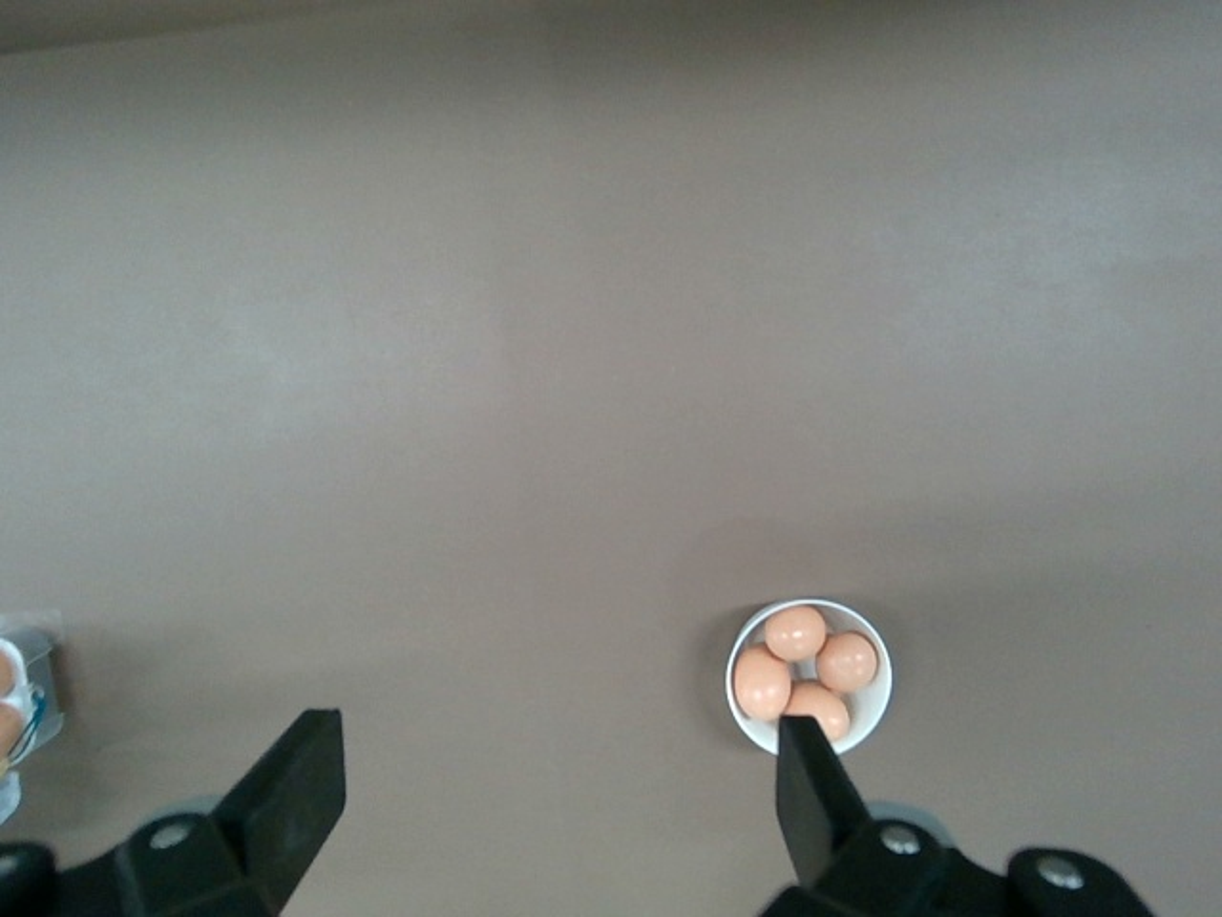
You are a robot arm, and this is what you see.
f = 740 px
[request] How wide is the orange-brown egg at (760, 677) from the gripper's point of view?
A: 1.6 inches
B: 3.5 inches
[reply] A
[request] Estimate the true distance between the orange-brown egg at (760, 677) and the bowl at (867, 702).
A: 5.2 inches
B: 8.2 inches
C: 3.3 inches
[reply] C
